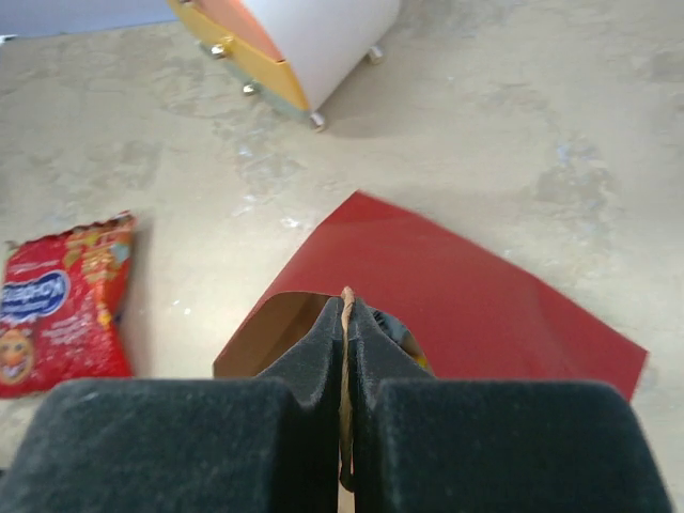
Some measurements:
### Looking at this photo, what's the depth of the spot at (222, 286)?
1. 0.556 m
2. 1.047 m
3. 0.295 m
1

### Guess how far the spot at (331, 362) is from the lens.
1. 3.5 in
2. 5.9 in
1

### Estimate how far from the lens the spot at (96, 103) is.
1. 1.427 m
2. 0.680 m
2

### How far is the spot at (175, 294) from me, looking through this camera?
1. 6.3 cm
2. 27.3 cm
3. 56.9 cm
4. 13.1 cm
3

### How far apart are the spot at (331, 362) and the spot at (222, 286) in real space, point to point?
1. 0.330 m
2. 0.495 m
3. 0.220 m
2

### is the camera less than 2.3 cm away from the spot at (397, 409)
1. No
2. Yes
1

